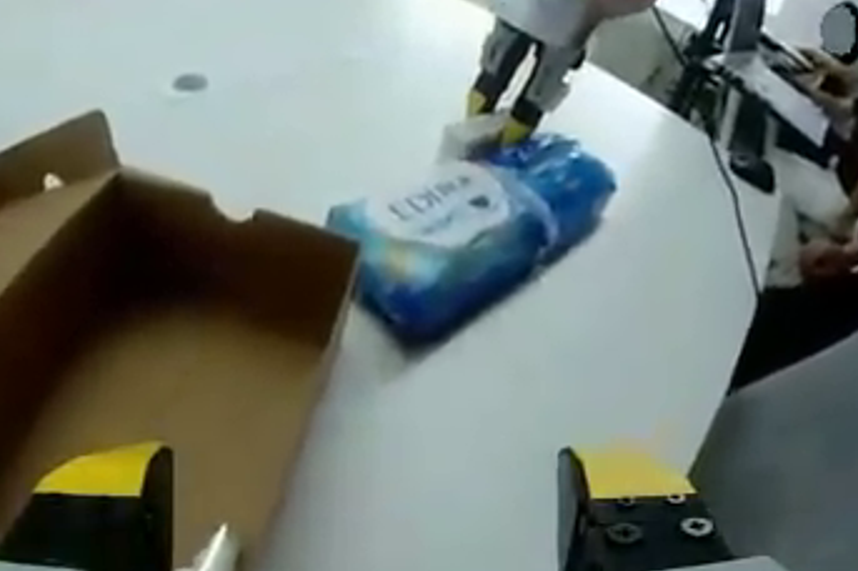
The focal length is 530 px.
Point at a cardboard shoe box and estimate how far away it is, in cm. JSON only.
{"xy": [71, 309], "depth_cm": 27.1}
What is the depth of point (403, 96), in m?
0.611
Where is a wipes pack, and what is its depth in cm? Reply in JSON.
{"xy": [461, 236], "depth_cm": 33.1}
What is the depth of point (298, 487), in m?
0.258
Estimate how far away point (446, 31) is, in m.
0.834
